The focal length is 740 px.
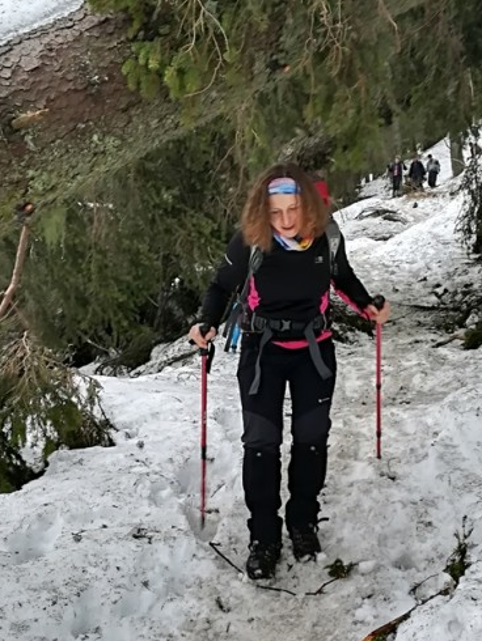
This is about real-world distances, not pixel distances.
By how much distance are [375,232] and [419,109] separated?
1020 cm

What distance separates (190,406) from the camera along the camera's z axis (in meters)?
6.25

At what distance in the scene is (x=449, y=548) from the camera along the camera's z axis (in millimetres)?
4152

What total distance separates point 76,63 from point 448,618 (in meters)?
3.03

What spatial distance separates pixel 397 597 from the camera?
3.86 meters

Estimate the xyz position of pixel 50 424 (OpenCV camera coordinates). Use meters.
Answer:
(-1.35, 0.75, 5.40)

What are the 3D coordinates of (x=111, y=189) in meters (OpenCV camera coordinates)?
(-1.13, -1.17, 6.70)

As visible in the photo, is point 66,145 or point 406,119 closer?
point 66,145

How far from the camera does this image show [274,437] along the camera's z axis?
171 inches

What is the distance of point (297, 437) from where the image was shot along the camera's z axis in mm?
4461

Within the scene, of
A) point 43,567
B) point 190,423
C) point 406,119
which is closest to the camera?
point 43,567

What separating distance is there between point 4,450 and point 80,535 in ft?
3.29

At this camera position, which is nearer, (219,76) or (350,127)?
(219,76)

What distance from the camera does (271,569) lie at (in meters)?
4.31

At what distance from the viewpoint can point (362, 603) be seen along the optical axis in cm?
388

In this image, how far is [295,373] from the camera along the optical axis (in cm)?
443

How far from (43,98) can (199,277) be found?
5164 mm

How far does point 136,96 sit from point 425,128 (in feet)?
16.6

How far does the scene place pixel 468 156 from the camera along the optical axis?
28.8 feet

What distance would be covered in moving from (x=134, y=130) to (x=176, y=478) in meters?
2.56

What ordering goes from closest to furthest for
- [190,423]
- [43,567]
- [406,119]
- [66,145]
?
1. [66,145]
2. [43,567]
3. [190,423]
4. [406,119]

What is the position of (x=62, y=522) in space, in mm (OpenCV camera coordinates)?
(-1082, 1238, 4581)

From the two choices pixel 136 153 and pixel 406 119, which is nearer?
pixel 136 153
